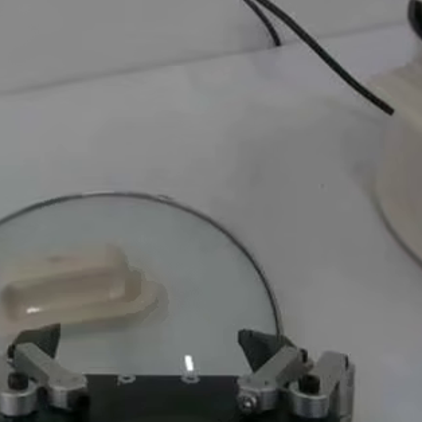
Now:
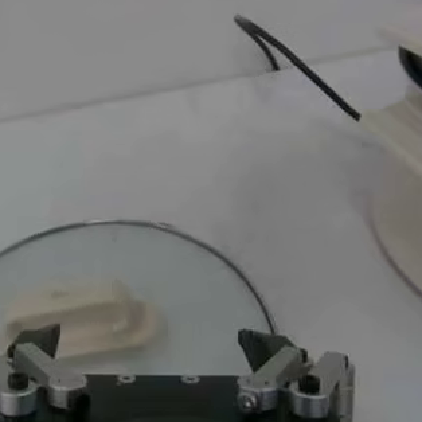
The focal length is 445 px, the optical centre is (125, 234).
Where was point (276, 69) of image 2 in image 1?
[278, 44]
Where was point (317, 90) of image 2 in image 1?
[320, 66]
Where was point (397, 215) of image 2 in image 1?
[400, 185]
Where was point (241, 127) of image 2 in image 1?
[241, 101]
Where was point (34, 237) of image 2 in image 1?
[30, 208]
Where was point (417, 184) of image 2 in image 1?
out of view
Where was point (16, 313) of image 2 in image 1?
[12, 278]
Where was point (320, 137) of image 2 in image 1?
[322, 112]
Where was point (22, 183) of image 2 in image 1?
[18, 156]
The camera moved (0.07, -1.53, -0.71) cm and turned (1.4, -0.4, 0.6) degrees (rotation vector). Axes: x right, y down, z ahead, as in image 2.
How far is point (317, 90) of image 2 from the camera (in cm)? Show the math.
Match in image 1: (320, 66)
Lens distortion: small
Corrected for the turn = (320, 66) rotated by (-1.4, 0.4, -0.6) degrees = (320, 76)
Parallax in y = 76 - 90 = -14 px
Pixels from centre = 76 - 234 = -158 px
Depth = (focal length * move down - pixels from centre * move ahead) / parallax = (445 * (-1.53) - (-158) * (-0.71)) / (-14) = (-680.85 - 112.18) / (-14) = -793.03 / (-14) = 56.6 cm
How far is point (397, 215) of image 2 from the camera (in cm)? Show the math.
Match in image 1: (400, 185)
Lens distortion: small
Corrected for the turn = (400, 185) rotated by (-1.4, 0.4, -0.6) degrees = (403, 193)
Parallax in y = 193 - 215 = -22 px
Pixels from centre = 193 - 234 = -41 px
Depth = (focal length * move down - pixels from centre * move ahead) / parallax = (445 * (-1.53) - (-41) * (-0.71)) / (-22) = (-680.85 - 29.11) / (-22) = -709.96 / (-22) = 32.3 cm
